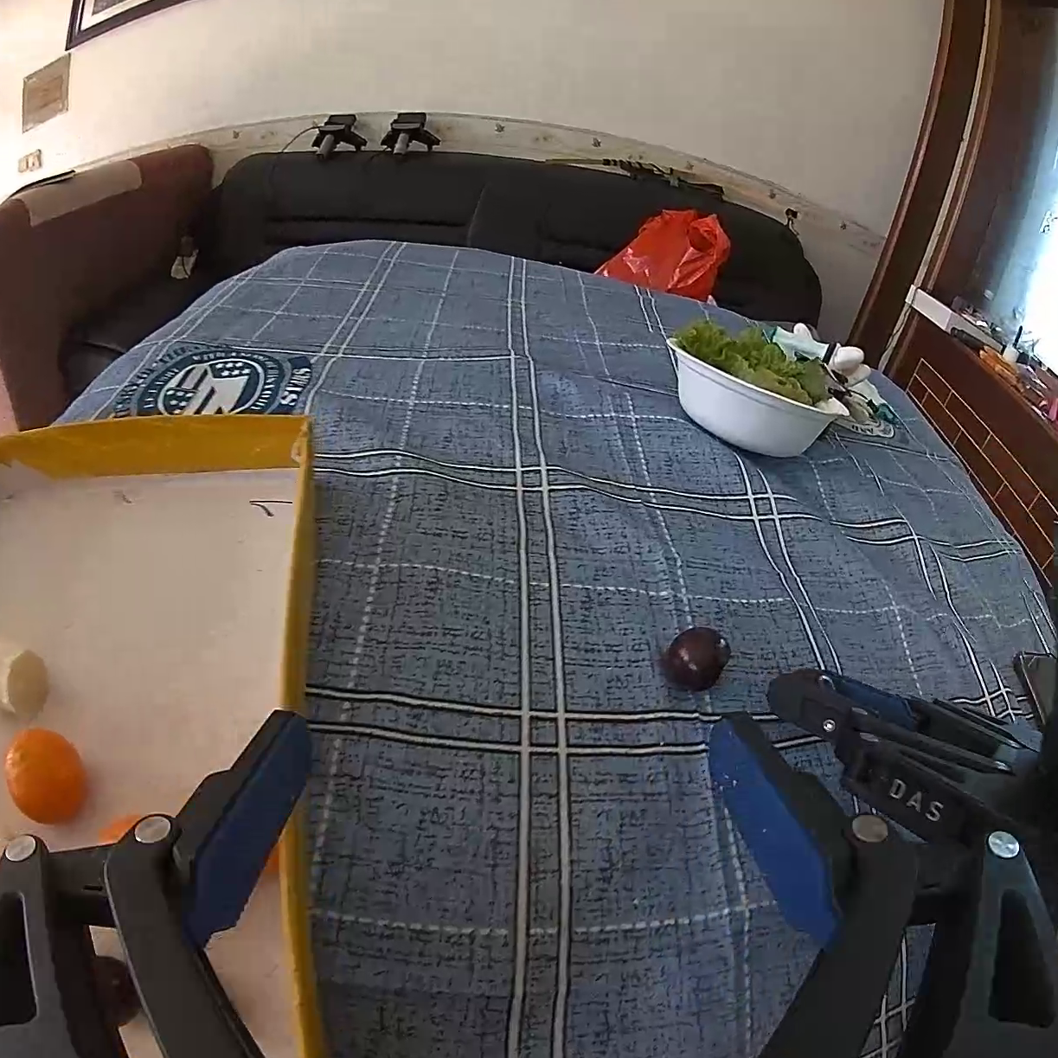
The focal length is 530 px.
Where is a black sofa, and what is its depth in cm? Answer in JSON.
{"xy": [515, 201], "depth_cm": 119.7}
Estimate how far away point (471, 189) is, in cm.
118.1
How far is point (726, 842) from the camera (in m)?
0.177
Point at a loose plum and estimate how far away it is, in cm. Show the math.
Pixel: (698, 657)
Opposite edges: (676, 688), (715, 630)
Apparent span = sqrt((715 - 676)^2 + (688 - 630)^2) = 70 px
True span: about 3.0 cm
Distance = focal length * true span / apparent span = 530 * 3.0 / 70 = 22.7 cm
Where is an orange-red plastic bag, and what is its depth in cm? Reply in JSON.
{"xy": [675, 253], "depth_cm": 91.9}
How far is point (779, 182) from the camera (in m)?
1.225
